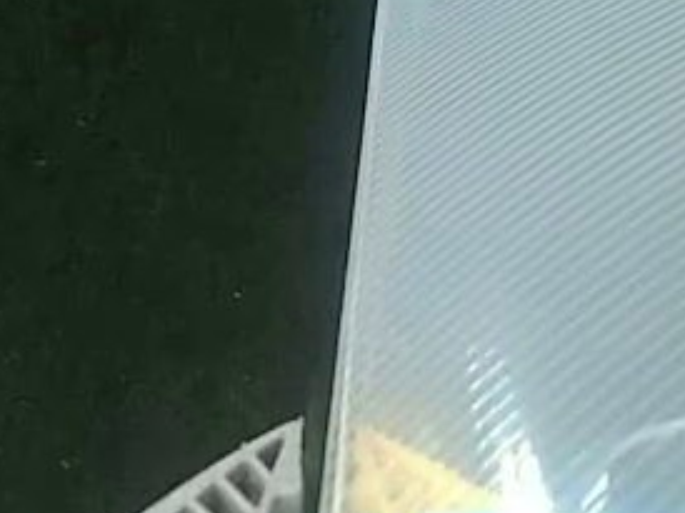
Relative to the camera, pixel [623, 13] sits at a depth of 22 cm.
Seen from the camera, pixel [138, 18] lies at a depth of 25 cm.
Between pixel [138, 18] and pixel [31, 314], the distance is 7 cm.
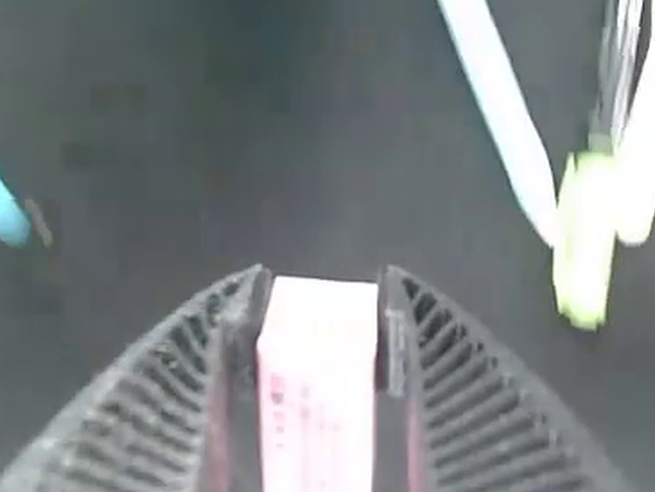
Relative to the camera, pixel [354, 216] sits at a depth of 25 cm.
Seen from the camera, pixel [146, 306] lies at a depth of 24 cm.
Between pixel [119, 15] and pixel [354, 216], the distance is 9 cm.
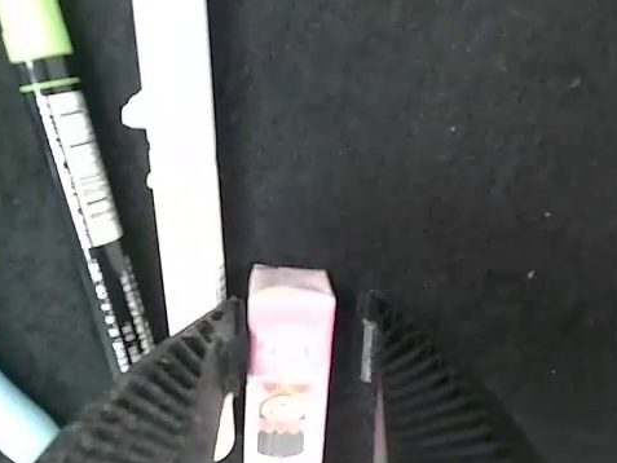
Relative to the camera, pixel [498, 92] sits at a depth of 11 cm.
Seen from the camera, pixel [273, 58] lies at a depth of 11 cm.
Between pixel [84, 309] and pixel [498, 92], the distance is 10 cm.
